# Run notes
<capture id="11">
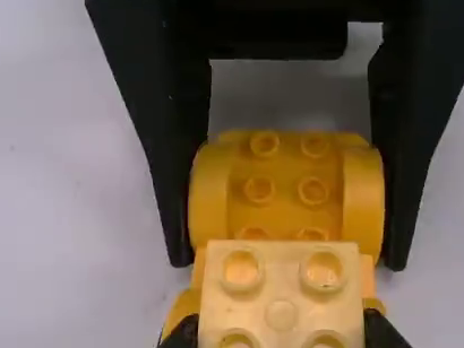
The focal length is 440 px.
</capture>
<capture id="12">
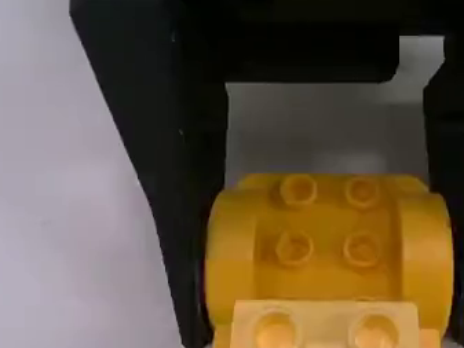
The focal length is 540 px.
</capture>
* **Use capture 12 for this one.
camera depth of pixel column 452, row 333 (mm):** 124
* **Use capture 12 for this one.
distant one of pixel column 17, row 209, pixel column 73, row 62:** pixel column 73, row 62
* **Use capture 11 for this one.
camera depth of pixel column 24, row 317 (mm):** 151
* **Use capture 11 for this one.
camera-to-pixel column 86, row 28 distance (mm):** 216
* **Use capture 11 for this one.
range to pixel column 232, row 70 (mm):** 190
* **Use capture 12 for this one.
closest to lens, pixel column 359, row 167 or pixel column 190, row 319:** pixel column 190, row 319
